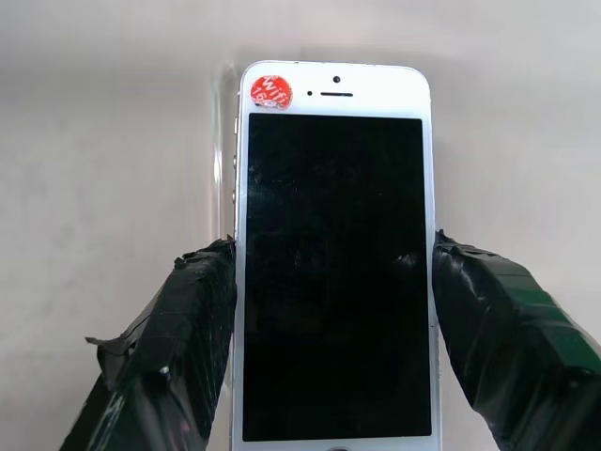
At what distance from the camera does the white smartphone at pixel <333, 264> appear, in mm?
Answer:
98
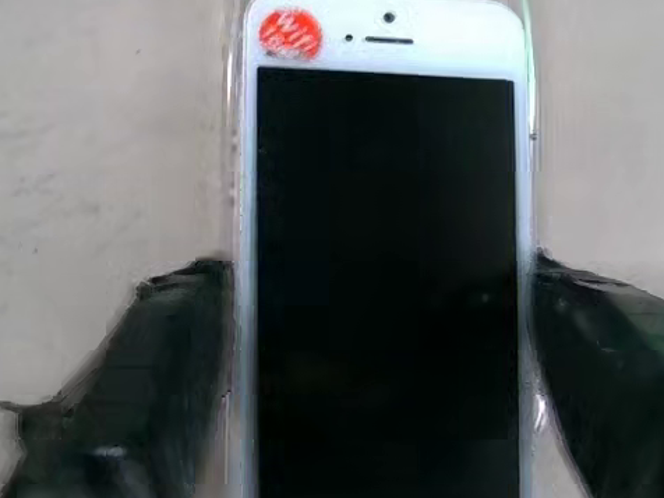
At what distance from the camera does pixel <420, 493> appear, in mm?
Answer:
96
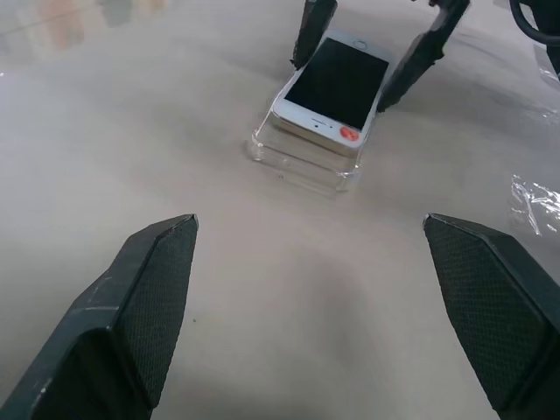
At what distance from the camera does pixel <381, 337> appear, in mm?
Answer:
124
